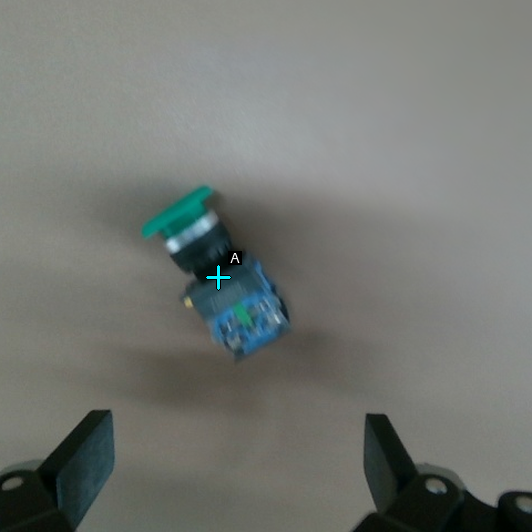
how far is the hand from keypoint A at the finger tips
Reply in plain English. Measured from the fingertips, keypoint A is 6.6 centimetres away.
